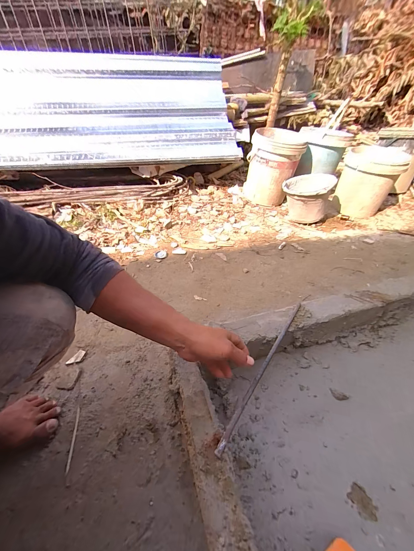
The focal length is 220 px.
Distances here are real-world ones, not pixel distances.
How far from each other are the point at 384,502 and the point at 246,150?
2.311 meters

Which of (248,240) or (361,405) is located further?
(248,240)

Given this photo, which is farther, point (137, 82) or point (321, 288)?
point (137, 82)

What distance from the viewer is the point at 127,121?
163.7 cm

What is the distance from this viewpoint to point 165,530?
15.10 inches

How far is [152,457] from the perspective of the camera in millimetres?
464

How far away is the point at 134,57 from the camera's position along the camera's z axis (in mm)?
1697

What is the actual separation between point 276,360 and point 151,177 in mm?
1348

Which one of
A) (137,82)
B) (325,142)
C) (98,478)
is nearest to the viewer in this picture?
(98,478)

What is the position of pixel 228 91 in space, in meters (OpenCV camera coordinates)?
(0.201, -1.743, 2.096)

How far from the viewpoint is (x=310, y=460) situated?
0.471 m

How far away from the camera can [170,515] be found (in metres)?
0.397

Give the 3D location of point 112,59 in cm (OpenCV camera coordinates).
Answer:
(-68.3, -157.1, 161.1)

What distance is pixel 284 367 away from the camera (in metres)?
0.613

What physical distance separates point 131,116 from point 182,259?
1.331 metres

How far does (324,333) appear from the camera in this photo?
0.636m

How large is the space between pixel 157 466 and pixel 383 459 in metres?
0.472

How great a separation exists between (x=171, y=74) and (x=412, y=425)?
7.518 feet

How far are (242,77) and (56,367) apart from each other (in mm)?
2484

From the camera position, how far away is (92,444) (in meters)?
0.487

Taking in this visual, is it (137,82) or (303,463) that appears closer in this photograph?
(303,463)

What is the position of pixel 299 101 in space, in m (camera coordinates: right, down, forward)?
(0.863, -1.630, 2.073)

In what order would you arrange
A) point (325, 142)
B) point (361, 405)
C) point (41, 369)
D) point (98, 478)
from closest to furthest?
1. point (41, 369)
2. point (98, 478)
3. point (361, 405)
4. point (325, 142)
